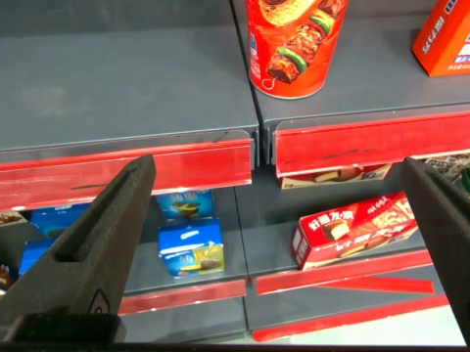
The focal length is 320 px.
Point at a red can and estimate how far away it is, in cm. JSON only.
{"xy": [294, 25], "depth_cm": 20.9}
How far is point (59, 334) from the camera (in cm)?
5.8
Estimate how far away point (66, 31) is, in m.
0.30
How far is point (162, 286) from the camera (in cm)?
57.0
